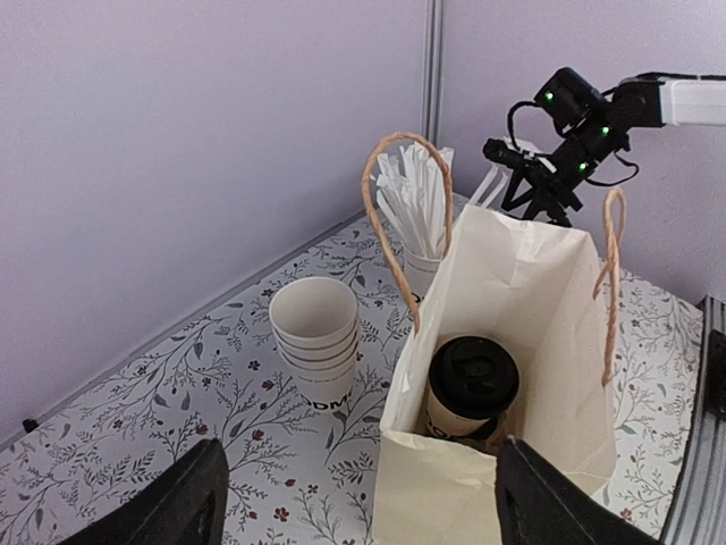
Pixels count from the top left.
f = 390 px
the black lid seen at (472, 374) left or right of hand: right
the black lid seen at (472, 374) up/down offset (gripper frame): 14.6 cm down
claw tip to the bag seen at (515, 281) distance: 27.1 cm
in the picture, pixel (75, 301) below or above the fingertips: above
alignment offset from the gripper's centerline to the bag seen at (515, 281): 13.7 cm right / 6.3 cm down
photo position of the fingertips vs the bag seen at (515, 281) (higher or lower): lower
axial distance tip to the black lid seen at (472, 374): 19.9 cm
